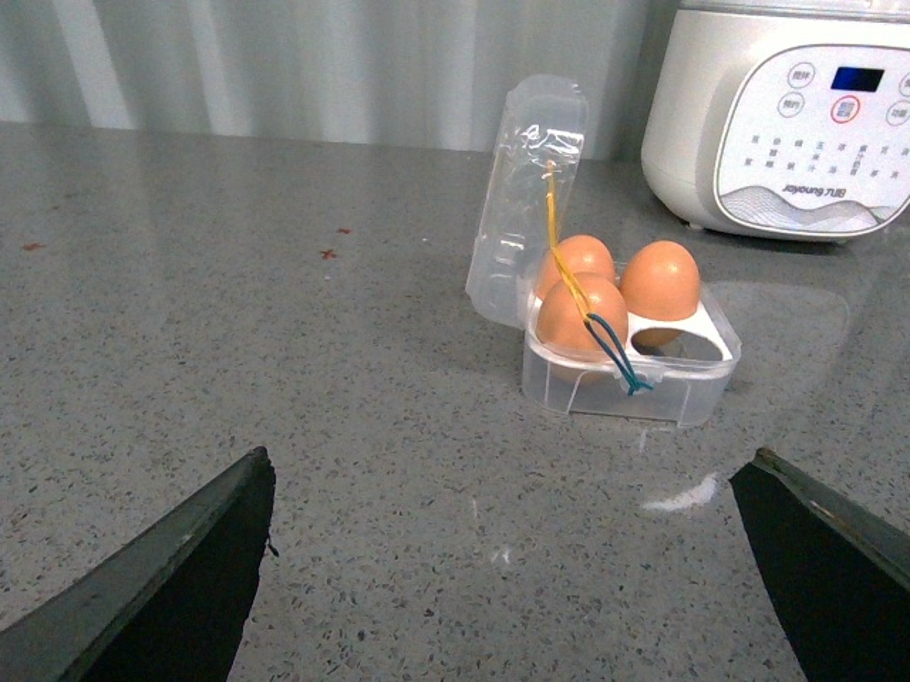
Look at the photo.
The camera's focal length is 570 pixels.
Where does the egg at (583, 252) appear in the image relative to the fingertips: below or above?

above

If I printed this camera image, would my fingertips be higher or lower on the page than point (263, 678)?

higher

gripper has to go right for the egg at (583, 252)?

yes

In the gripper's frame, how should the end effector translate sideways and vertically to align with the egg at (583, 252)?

right 57 millimeters and down 32 millimeters

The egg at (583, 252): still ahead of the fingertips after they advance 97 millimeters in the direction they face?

yes

